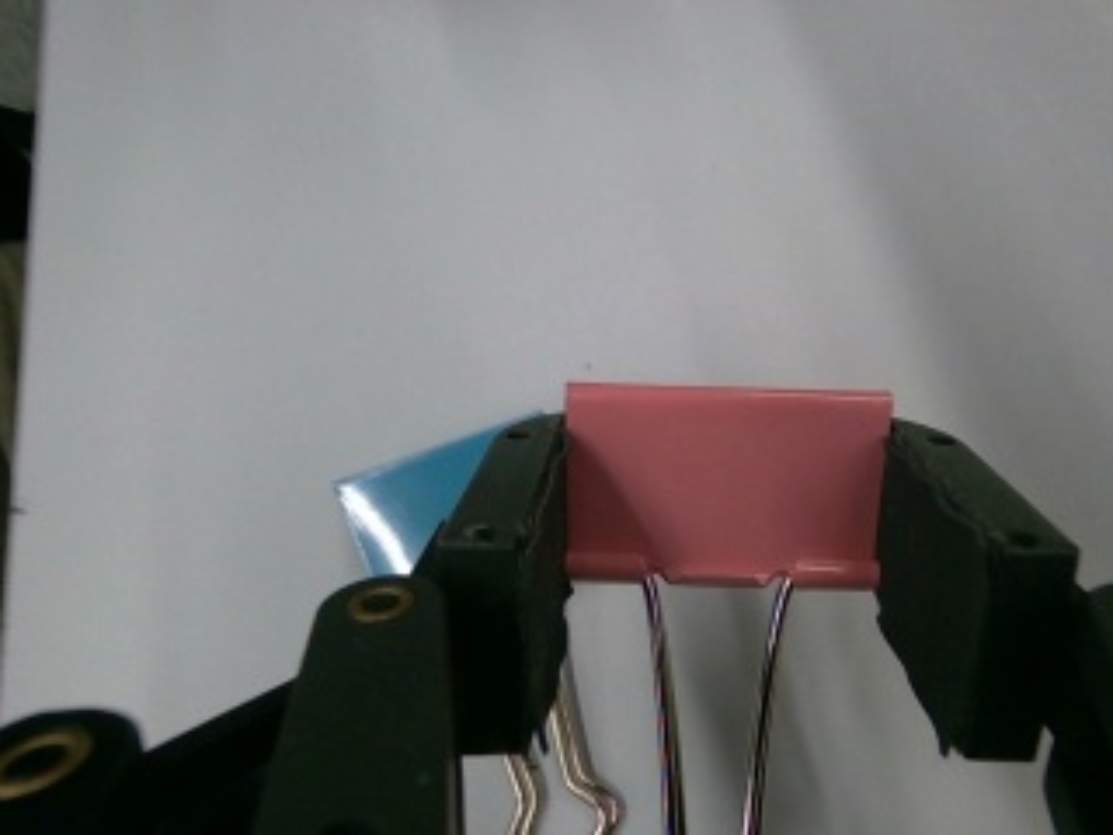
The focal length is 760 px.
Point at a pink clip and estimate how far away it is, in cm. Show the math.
Position in the image: (725, 478)
Endpoints: (723, 584), (729, 392)
Size in the image = sqrt((729 - 723)^2 + (584 - 392)^2) = 192 px
Real size: about 2.4 cm
Depth = focal length * real size / size in the image = 760 * 2.4 / 192 = 9.5 cm
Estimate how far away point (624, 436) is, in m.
0.094
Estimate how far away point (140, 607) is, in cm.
15.3
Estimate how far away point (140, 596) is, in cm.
15.4
